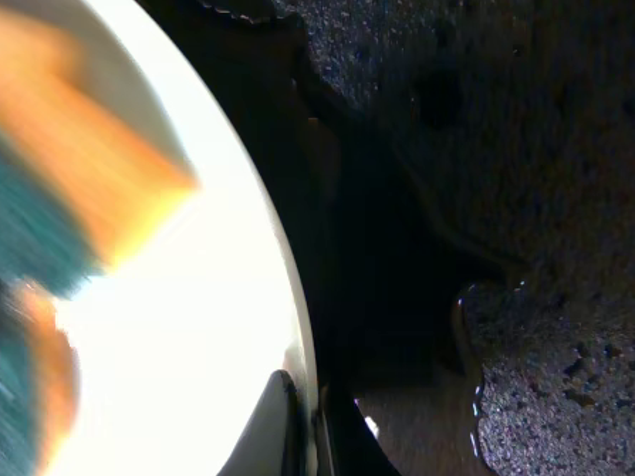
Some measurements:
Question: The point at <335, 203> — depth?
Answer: The depth is 9.2 centimeters.

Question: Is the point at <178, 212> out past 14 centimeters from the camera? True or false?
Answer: False

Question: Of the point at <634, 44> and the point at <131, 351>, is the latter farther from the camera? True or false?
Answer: True

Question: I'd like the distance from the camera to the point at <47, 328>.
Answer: 10.9 centimeters from the camera.

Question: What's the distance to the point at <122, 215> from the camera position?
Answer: I'd estimate 9.8 centimeters.

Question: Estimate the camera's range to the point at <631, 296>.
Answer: The camera is 8.9 centimeters from the point at <631, 296>.

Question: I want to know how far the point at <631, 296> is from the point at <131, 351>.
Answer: Approximately 10.6 centimeters.

